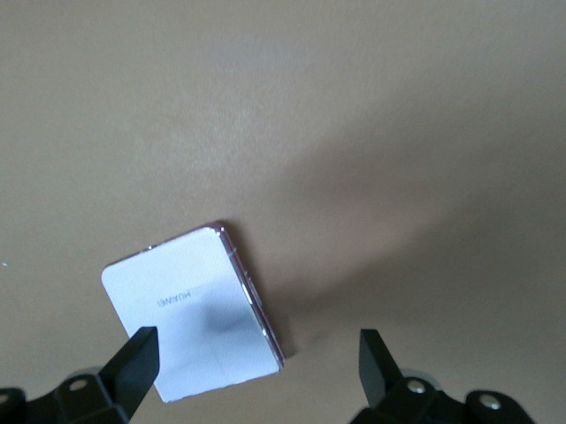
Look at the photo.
(1) How much more forward travel do the fingers need to be level with the phone seen at (187, 286), in cm?
Solution: Roughly 2.0 centimetres.
(2) Should the end effector go left or right so it's aligned with the phone seen at (187, 286)?
Solution: Left.
(3) If I want the jaws centered on the phone seen at (187, 286) vertically in the wrist view, how far up or down do I go, in cm?
Solution: Up 1.9 centimetres.
